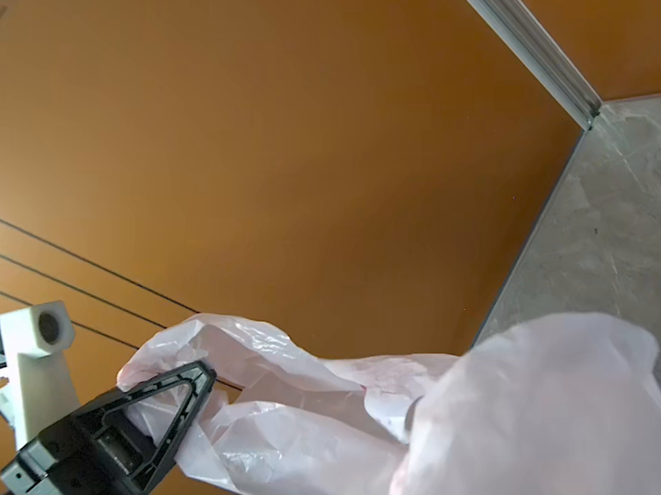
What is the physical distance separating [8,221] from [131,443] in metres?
0.421

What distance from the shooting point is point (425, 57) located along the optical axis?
0.729 m

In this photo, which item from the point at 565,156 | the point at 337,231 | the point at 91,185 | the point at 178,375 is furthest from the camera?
the point at 565,156

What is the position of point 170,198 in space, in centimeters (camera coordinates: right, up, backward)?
(-20.1, 5.9, -66.9)

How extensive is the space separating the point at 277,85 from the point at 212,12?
0.359ft

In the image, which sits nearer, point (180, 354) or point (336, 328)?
point (180, 354)

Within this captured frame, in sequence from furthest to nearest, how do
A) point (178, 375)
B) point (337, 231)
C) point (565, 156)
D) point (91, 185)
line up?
point (565, 156), point (337, 231), point (91, 185), point (178, 375)

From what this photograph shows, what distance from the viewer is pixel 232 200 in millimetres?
687

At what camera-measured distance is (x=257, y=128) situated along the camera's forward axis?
0.681 metres

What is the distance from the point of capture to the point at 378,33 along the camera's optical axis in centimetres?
70.6

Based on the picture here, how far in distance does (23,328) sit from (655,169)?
0.731 m

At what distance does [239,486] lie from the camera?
29.4cm

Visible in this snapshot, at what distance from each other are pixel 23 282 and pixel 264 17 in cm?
43.2

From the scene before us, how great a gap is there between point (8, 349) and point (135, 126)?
1.254 ft

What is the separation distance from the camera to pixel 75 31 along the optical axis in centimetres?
61.9

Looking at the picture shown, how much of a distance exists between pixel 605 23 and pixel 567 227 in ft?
0.958

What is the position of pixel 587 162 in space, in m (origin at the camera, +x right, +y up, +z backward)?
(0.441, 0.137, -0.737)

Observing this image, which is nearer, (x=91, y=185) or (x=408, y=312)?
(x=91, y=185)

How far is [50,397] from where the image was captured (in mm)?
334

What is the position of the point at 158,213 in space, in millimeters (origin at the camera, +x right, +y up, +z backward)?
(-216, 39, -667)

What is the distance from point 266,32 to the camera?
0.667 meters

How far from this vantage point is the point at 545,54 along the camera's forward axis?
2.507 feet
